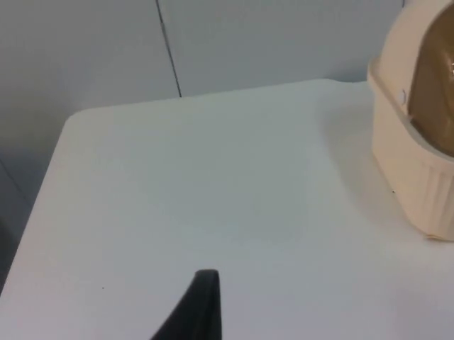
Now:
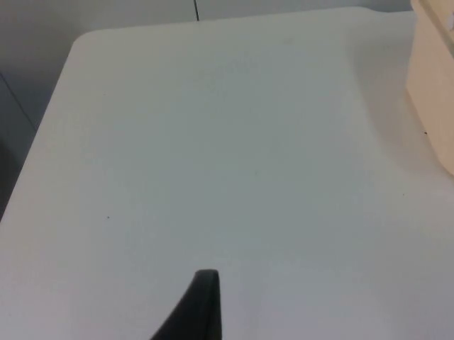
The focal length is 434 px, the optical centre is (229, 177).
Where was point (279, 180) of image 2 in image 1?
[263, 243]
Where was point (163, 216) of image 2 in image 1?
[157, 285]
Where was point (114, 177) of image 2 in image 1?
[109, 250]
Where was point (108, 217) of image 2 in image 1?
[104, 290]
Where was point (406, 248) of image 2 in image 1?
[383, 302]
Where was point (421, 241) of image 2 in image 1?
[397, 294]
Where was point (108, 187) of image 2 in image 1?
[104, 260]
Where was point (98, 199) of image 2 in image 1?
[95, 272]
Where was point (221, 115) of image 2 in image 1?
[207, 184]
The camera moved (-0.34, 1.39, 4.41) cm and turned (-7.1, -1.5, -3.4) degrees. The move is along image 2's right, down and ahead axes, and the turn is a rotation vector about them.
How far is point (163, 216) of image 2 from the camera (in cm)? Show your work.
In image 1: (157, 285)
Lens distortion: small
Corrected for the turn = (157, 285) rotated by (7.1, 1.5, 3.4) degrees = (166, 225)
Shift in y = 225 - 216 = 9 px, too small to triangulate
Depth by eye ≈ 48.5 cm
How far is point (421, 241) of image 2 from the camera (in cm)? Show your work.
In image 1: (397, 294)
Lens distortion: small
Corrected for the turn = (397, 294) rotated by (7.1, 1.5, 3.4) degrees = (400, 249)
Shift in x = 400 - 421 = -21 px
Pixels from centre = 400 - 229 = 171 px
Depth = (focal length × move right - pixels from centre × move ahead) / shift = (434 × (-0.34) - 171 × 4.41) / (-21) = (-147.56 - 754.11) / (-21) = -901.67 / (-21) = 42.9 cm
